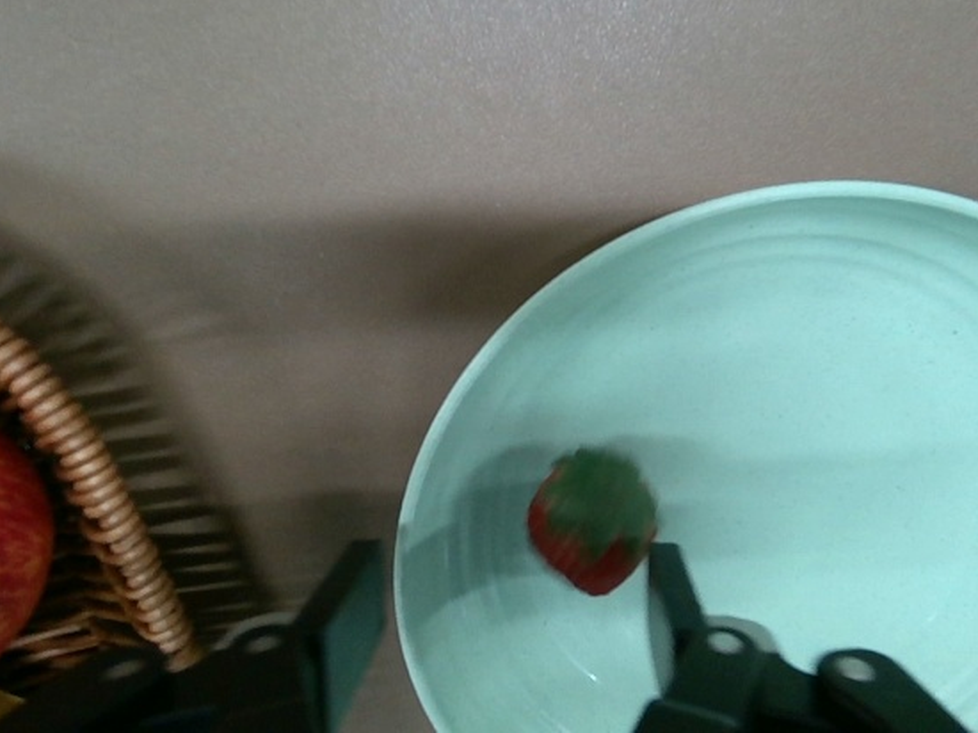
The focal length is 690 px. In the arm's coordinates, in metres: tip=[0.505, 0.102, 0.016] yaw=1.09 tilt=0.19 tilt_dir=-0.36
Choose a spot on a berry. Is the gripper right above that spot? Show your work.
Berry: at (593, 520)
Going straight down, the gripper lands at: (516, 529)
Gap right in the image ≈ 0.019 m
Gap up in the image ≈ 0.013 m
Image right, in the arm's axes = (cos(yaw), sin(yaw)) = (cos(1.09), sin(1.09)) = (0.462, 0.887)
Image up, in the arm's axes = (-sin(yaw), cos(yaw)) = (-0.887, 0.462)
Move = gap right × image right + gap up × image up = 0.019 × (0.462, 0.887) + 0.013 × (-0.887, 0.462) = (-0.003, 0.023) m
Goal = tip + move = (0.505, 0.102) + (-0.003, 0.023) = (0.502, 0.125) m
Distance to move = √((-0.003)² + 0.023²) = 0.023 m
Lined up (within 0.02 m)? 0.023 ≥ 0.02, so no
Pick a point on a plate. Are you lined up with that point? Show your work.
Plate: at (836, 395)
Going straight down, the gripper lands at: (516, 529)
Gap right in the image ≈ 0.085 m
Gap up in the image ≈ 0.034 m
Image right, in the arm's axes = (cos(yaw), sin(yaw)) = (cos(1.09), sin(1.09)) = (0.462, 0.887)
Image up, in the arm's axes = (-sin(yaw), cos(yaw)) = (-0.887, 0.462)
Move = gap right × image right + gap up × image up = 0.085 × (0.462, 0.887) + 0.034 × (-0.887, 0.462) = (0.009, 0.091) m
Goal = tip + move = (0.505, 0.102) + (0.009, 0.091) = (0.514, 0.193) m
Distance to move = √(0.009² + 0.091²) = 0.091 m
Lined up (within 0.02 m)? 0.091 ≥ 0.02, so no
